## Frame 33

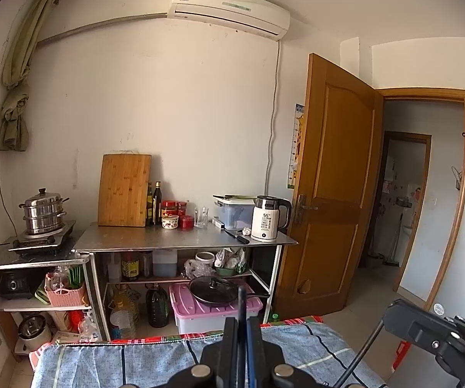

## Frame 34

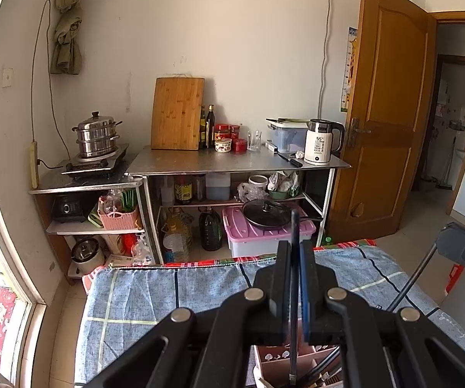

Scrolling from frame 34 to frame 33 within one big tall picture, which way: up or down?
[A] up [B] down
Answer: A
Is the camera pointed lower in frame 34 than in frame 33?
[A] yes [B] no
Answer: A
